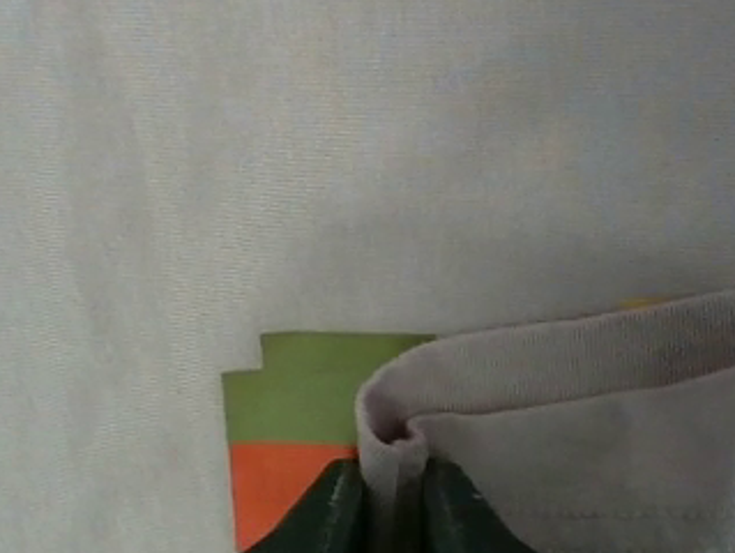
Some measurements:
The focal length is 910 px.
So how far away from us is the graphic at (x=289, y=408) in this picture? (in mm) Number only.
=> 150
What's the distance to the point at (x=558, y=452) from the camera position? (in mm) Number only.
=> 142
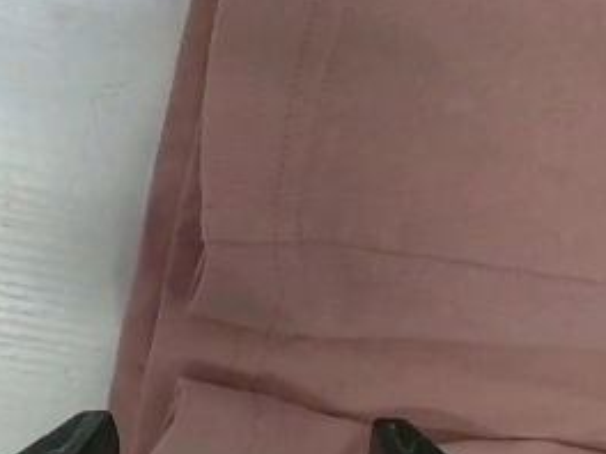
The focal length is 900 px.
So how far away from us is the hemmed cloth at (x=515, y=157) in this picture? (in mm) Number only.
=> 209
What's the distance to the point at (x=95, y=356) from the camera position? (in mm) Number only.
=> 209
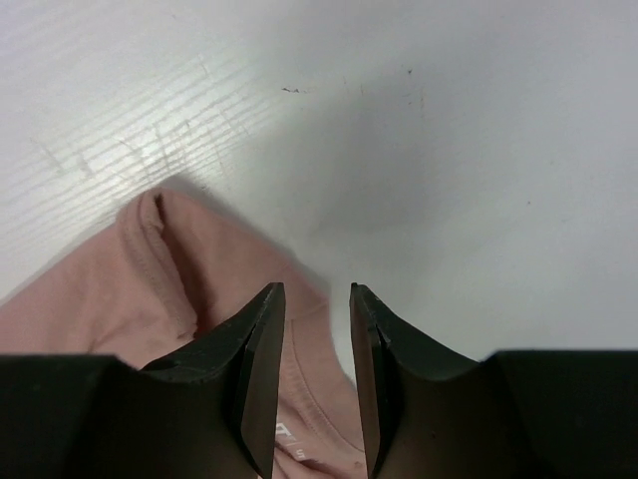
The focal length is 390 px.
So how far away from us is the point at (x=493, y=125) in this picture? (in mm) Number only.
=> 164
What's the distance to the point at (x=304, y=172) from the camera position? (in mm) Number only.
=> 163
